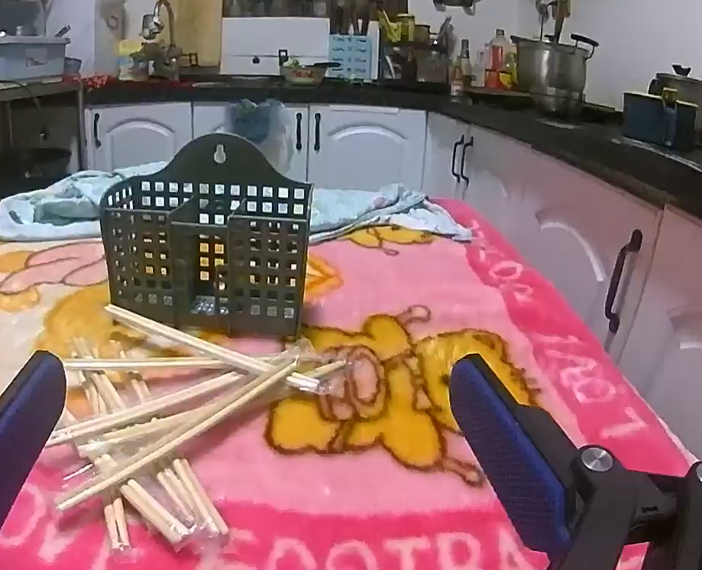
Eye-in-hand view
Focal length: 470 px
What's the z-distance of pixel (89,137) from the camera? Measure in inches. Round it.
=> 59
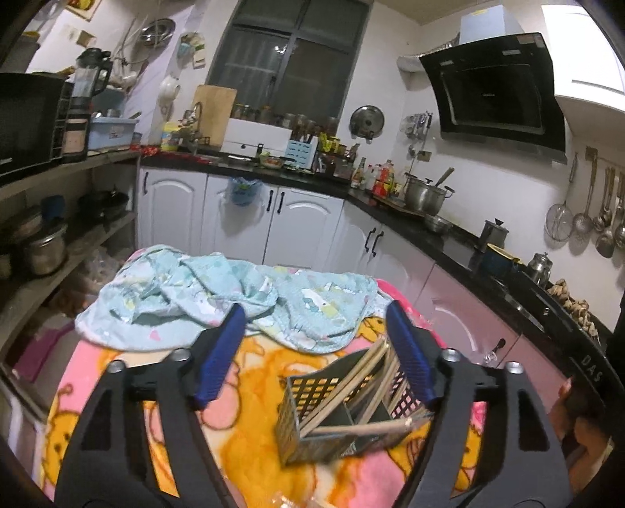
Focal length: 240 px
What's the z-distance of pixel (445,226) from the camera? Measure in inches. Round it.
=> 36
